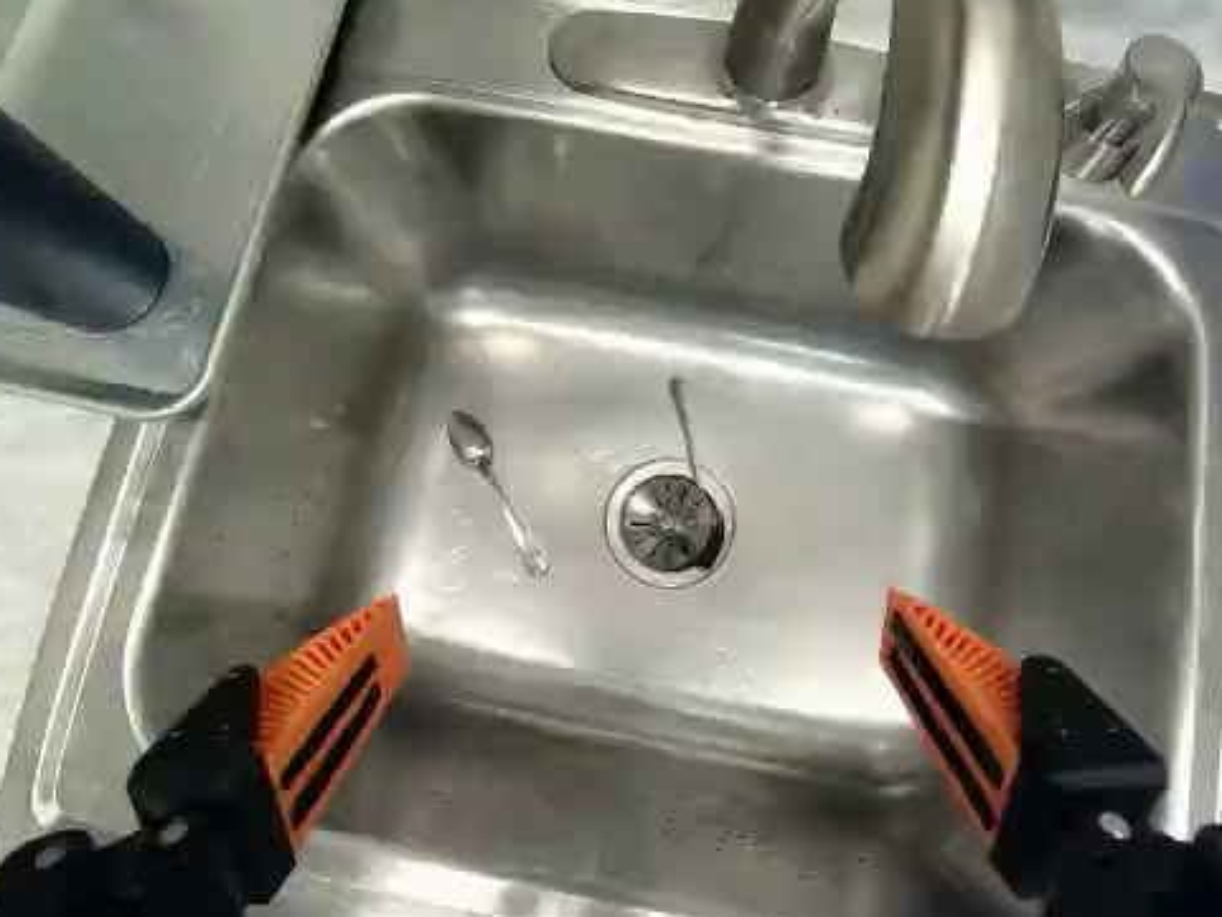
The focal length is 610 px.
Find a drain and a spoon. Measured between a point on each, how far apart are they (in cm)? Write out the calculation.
Drain: pixel (669, 519), depth ≈ 53.7 cm
Spoon: pixel (471, 443), depth ≈ 53.0 cm
Offset in the image plane ≈ 18.6 cm
Depth offset = 53.7 − 53.0 = 0.7 cm
Total distance = √(offset in the image plane² + depth offset²) = √(18.6² + 0.7²) = 18.6 cm
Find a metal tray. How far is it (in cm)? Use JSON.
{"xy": [148, 19], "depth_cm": 36.9}
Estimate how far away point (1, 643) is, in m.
0.344
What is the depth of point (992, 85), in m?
0.137
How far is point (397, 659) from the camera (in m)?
0.185
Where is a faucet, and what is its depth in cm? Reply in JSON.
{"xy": [946, 234], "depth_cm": 14.9}
